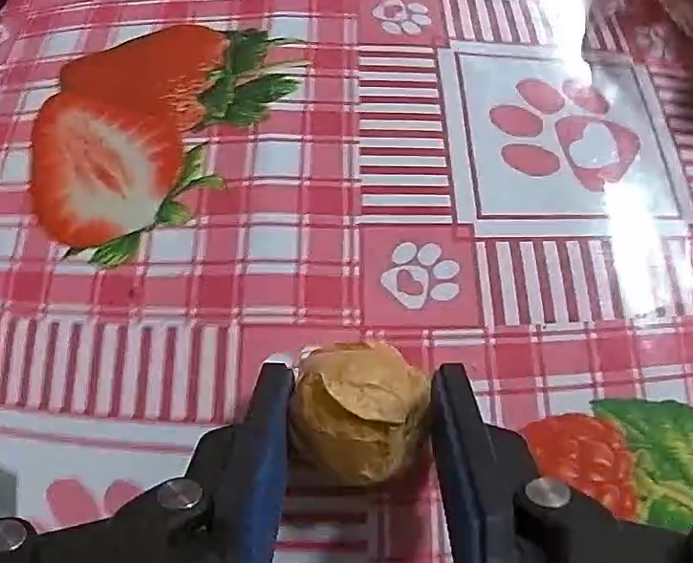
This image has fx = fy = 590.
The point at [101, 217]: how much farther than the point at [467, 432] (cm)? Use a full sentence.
Behind the point at [467, 432], at a greater camera distance, sits the point at [101, 217], by 5.3cm.
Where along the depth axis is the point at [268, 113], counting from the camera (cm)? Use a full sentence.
Along the camera's viewing axis, the point at [268, 113] is 16.4cm out.
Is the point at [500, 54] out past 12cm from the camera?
Yes.
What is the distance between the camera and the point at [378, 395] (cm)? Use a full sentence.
From the look of it, the point at [378, 395] is 10.8cm from the camera.
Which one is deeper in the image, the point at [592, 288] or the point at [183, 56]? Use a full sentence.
Of the point at [183, 56] and the point at [592, 288], the one sitting further away is the point at [183, 56].
